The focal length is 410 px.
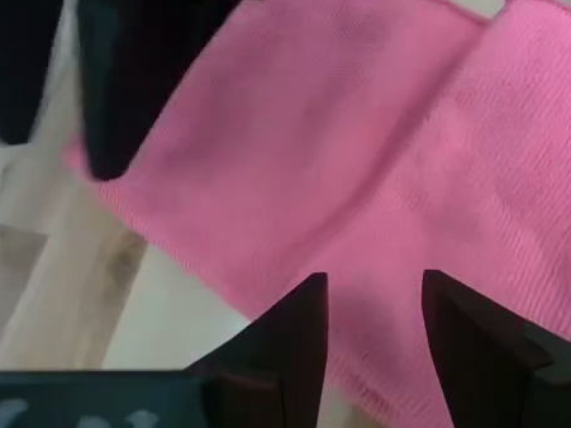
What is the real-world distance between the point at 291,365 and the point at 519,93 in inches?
5.19

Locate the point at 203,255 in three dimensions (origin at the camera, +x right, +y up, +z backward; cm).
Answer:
(-3.0, -1.5, -15.6)

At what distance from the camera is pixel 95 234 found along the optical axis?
0.170 metres

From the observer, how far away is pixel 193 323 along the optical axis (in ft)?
0.485

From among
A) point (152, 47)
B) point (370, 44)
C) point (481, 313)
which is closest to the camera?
point (481, 313)

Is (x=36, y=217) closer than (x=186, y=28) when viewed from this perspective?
No

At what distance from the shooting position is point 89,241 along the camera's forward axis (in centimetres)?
17.0

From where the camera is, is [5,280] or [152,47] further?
[5,280]

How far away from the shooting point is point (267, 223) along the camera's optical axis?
15.4 cm

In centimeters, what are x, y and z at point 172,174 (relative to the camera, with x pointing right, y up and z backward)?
(-4.4, 1.6, -17.1)

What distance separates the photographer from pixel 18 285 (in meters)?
0.171

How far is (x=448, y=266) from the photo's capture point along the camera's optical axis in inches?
5.01

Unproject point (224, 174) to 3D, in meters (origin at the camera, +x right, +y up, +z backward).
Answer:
(-0.023, 0.016, -0.165)

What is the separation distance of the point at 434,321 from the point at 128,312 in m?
0.112

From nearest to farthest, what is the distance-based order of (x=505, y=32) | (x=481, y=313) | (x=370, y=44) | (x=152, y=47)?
1. (x=481, y=313)
2. (x=152, y=47)
3. (x=505, y=32)
4. (x=370, y=44)

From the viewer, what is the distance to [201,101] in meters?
0.180

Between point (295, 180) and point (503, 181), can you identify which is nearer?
point (503, 181)

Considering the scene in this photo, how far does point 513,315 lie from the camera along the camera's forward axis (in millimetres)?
72

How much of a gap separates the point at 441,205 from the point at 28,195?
6.61 inches

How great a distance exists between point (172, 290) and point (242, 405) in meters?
0.118

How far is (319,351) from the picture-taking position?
8.6 cm

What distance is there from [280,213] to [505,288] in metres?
0.081

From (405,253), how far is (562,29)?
10.6 cm
